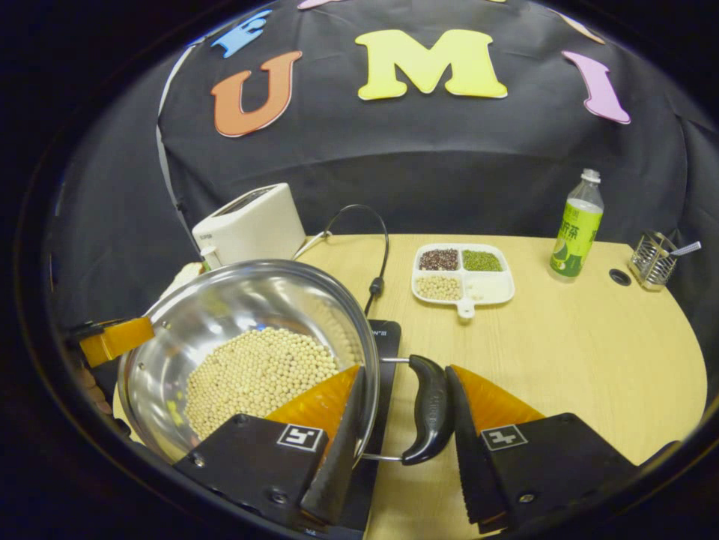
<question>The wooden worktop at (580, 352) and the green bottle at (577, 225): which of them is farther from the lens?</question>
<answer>Of the wooden worktop at (580, 352) and the green bottle at (577, 225), the more distant from the viewpoint is the green bottle.</answer>
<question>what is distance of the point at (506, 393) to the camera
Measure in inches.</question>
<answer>In camera coordinates, the point at (506, 393) has a depth of 3.4 inches.</answer>
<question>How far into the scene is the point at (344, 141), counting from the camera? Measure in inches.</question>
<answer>The camera is separated from the point at (344, 141) by 20.1 inches.</answer>
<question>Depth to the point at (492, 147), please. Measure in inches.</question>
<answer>The depth of the point at (492, 147) is 17.1 inches.</answer>
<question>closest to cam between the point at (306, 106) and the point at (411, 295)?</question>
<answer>Comparing the point at (306, 106) and the point at (411, 295), the smaller distance from the camera belongs to the point at (411, 295).</answer>
